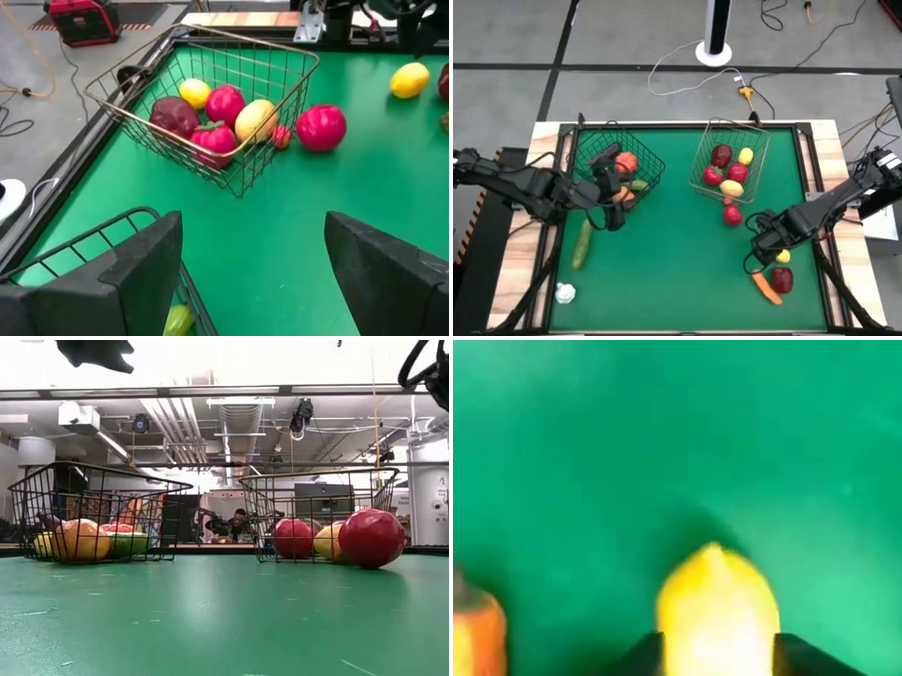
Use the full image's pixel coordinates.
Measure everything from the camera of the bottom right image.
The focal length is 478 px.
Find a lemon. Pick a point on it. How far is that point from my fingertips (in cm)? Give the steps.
Where the fingertips would meet: at (730, 661), depth ≈ 10.9 cm
Lemon: at (718, 647), depth ≈ 16.4 cm
Forward = object depth - fingertip depth = 16.4 - 10.9 = 5.5 cm
Right of the fingertips ≈ 0.1 cm
Down from the fingertips ≈ 0.5 cm
Distance = √(forward² + right² + down²) = √(5.5² + 0.1² + 0.5²) = 5.5 cm
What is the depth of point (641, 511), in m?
0.191
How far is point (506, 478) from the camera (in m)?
0.184
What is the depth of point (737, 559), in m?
0.175
